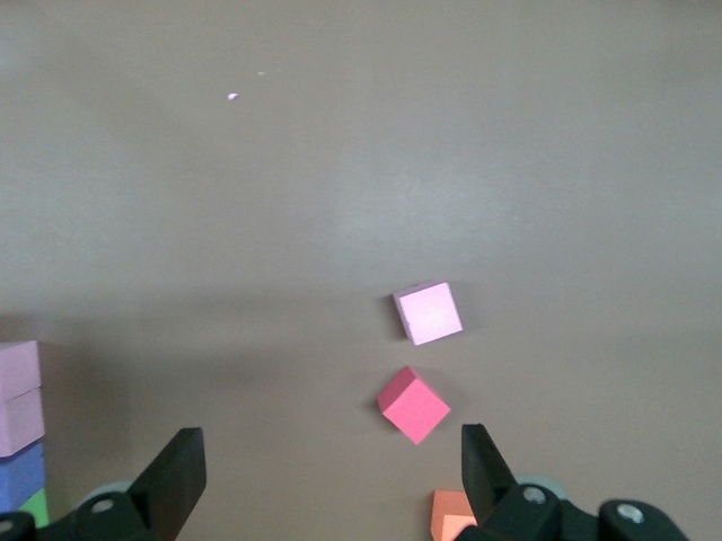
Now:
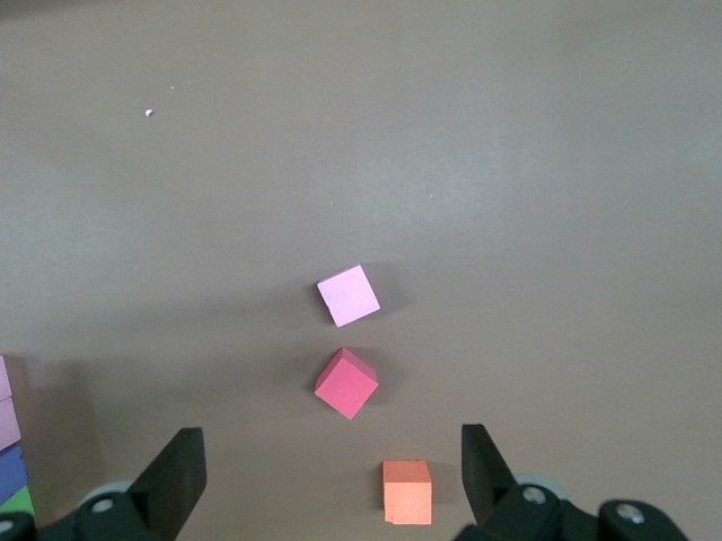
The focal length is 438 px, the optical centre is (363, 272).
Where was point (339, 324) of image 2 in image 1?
[417, 341]
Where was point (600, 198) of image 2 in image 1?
[680, 239]
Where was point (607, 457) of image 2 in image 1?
[661, 502]
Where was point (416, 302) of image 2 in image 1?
[488, 325]
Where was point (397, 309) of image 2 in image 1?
[470, 332]
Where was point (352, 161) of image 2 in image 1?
[440, 173]
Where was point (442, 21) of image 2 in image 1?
[546, 43]
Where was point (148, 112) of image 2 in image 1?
[232, 95]
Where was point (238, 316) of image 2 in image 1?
[301, 322]
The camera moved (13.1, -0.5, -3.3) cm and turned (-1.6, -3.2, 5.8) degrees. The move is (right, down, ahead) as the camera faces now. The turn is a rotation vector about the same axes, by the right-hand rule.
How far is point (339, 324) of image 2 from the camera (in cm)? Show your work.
In image 1: (417, 341)
Lens distortion: small
Corrected for the turn = (417, 341) rotated by (1.6, 3.2, -5.8) degrees = (448, 322)
Disparity in x = 448 - 339 = 109 px
Pixels from centre = 448 - 363 = 85 px
Depth = (focal length * move right - pixels from centre * move ahead) / disparity = (438 * 13.1 - 85 * (-3.3)) / 109 = (5737.8 - (-280.5)) / 109 = 6018.3 / 109 = 55.2 cm
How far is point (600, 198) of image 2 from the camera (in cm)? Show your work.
In image 1: (680, 239)
Lens distortion: small
Corrected for the turn = (680, 239) rotated by (1.6, 3.2, -5.8) degrees = (714, 190)
Disparity in x = 714 - 600 = 114 px
Pixels from centre = 714 - 363 = 351 px
Depth = (focal length * move right - pixels from centre * move ahead) / disparity = (438 * 13.1 - 351 * (-3.3)) / 114 = (5737.8 - (-1158.3)) / 114 = 6896.1 / 114 = 60.5 cm
